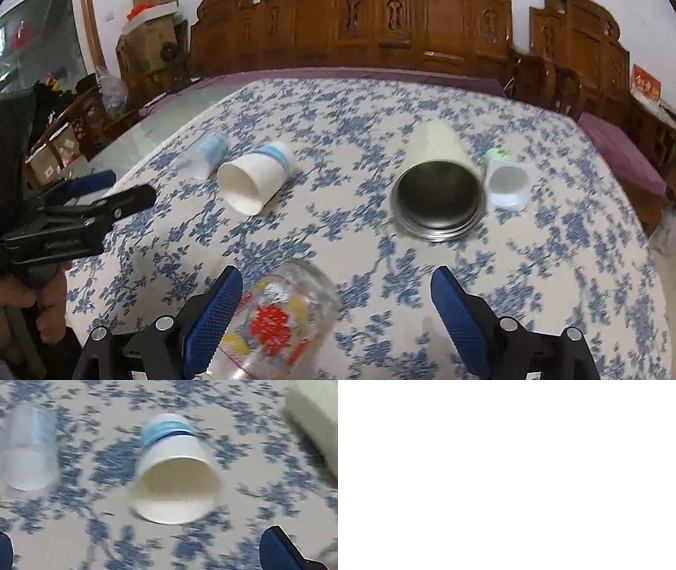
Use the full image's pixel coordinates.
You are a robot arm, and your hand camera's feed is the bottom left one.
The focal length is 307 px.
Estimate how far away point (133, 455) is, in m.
0.314
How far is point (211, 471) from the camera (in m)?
0.221
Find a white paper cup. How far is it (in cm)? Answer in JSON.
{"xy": [173, 475], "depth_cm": 22.8}
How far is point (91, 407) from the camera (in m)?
0.382
